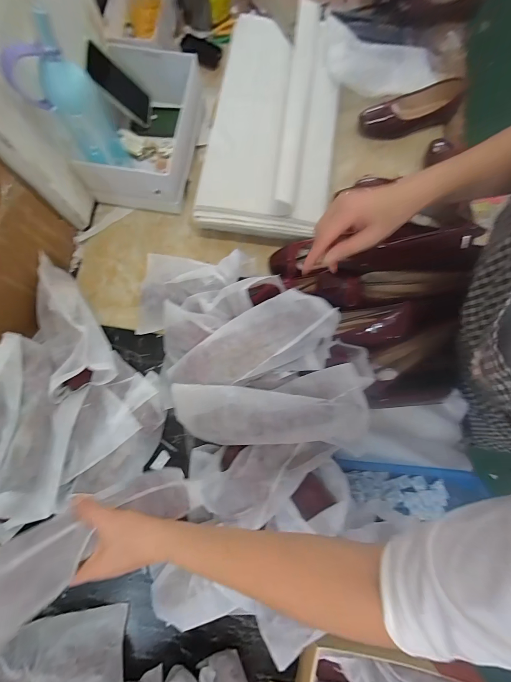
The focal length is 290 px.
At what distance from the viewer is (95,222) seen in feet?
2.21

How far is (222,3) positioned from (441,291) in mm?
962

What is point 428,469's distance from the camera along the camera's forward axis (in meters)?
0.53

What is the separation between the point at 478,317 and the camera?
33.9 centimetres

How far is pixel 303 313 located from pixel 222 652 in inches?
24.37

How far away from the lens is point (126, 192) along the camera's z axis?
2.095ft

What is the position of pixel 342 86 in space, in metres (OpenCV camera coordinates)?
(0.208, -0.613, 0.706)

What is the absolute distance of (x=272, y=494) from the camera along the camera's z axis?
1.430 feet

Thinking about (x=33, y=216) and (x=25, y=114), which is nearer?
(x=25, y=114)

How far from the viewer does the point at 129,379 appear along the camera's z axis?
57.8cm

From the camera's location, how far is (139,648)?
0.54m

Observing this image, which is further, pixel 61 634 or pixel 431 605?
pixel 61 634

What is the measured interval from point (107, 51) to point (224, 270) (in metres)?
0.52

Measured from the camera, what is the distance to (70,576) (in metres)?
0.32

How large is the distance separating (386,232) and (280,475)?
1.219 ft

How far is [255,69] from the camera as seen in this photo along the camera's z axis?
66.3cm

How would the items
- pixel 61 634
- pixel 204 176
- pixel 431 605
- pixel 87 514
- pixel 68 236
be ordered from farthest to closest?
pixel 204 176
pixel 68 236
pixel 61 634
pixel 87 514
pixel 431 605

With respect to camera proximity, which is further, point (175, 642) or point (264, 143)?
point (264, 143)

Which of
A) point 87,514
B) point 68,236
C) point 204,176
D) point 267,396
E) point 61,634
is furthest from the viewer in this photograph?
point 204,176

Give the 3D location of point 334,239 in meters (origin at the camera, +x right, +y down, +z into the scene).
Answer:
(0.095, -0.122, 0.352)

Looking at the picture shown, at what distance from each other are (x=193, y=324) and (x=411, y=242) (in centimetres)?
39.2

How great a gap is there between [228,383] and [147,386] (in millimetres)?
219

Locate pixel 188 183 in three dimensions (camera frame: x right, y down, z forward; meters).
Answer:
(-0.159, -0.375, 0.701)
